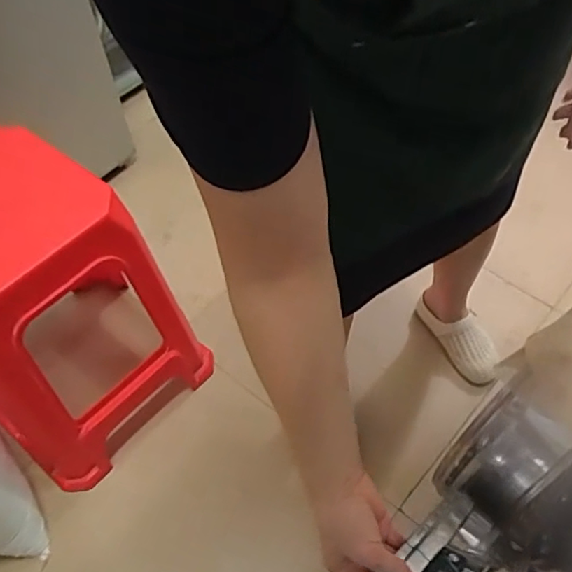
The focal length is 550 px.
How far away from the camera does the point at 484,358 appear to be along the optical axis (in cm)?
114.0

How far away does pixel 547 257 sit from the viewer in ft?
4.663

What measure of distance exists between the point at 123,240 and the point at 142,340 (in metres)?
0.481

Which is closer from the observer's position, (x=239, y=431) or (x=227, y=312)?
(x=239, y=431)

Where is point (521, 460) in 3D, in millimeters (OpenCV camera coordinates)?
(308, 230, 695)

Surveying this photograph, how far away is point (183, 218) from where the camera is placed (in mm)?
1457

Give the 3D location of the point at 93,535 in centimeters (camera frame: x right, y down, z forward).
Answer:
(-35.9, 46.7, 96.6)

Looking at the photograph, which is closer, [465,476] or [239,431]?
[465,476]

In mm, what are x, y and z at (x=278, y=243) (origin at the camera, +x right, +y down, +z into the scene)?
(-5, -26, 377)

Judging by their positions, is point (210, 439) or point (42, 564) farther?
point (210, 439)

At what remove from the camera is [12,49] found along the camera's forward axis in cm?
117.6

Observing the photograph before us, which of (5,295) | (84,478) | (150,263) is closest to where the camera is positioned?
(5,295)

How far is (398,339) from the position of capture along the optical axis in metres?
1.215

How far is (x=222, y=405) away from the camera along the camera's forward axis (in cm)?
112.9

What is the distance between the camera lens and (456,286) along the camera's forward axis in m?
1.069

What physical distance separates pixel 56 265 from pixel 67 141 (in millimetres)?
668

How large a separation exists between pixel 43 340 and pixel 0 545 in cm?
38.4

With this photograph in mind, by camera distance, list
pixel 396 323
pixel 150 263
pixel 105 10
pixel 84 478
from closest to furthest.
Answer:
pixel 105 10, pixel 150 263, pixel 84 478, pixel 396 323

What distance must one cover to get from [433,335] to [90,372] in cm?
76.1

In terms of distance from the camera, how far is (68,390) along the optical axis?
1.144 metres

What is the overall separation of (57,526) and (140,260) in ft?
1.817

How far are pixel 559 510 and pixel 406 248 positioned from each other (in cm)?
41.4

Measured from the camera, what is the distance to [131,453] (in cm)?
105.9
